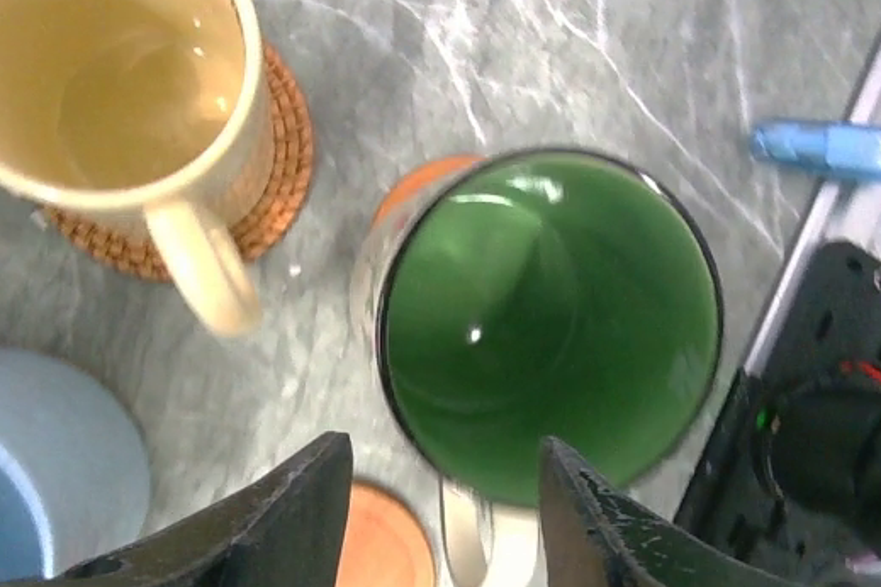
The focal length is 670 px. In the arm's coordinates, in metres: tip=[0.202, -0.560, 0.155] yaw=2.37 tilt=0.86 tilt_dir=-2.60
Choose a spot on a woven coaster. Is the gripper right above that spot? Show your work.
Woven coaster: pixel (134, 255)
Spot straight below the gripper: (434, 428)
Gap right in the picture: about -0.096 m
Gap up in the picture: about 0.057 m
Picture right, in the arm's axes = (cos(yaw), sin(yaw)) = (cos(2.37), sin(2.37)) = (-0.717, 0.697)
Picture up, in the arm's axes = (-sin(yaw), cos(yaw)) = (-0.697, -0.717)
Move = gap right * picture right + gap up * picture up = -0.096 * (-0.717, 0.697) + 0.057 * (-0.697, -0.717) = (0.029, -0.108) m
Goal = tip + move = (0.202, -0.560) + (0.029, -0.108) = (0.231, -0.668) m
Distance to move = sqrt(0.029^2 + (-0.108)^2) = 0.112 m
Lined up (within 0.02 m)? 0.112 >= 0.02, so no
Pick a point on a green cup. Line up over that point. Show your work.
Green cup: pixel (545, 297)
Spot straight below the gripper: (434, 428)
Gap right in the picture: about 0.064 m
Gap up in the picture: about 0.043 m
Picture right, in the arm's axes = (cos(yaw), sin(yaw)) = (cos(2.37), sin(2.37)) = (-0.717, 0.697)
Picture up, in the arm's axes = (-sin(yaw), cos(yaw)) = (-0.697, -0.717)
Move = gap right * picture right + gap up * picture up = 0.064 * (-0.717, 0.697) + 0.043 * (-0.697, -0.717) = (-0.076, 0.014) m
Goal = tip + move = (0.202, -0.560) + (-0.076, 0.014) = (0.126, -0.546) m
Distance to move = sqrt((-0.076)^2 + 0.014^2) = 0.077 m
Lined up before the move (within 0.02 m)? 0.077 >= 0.02, so no
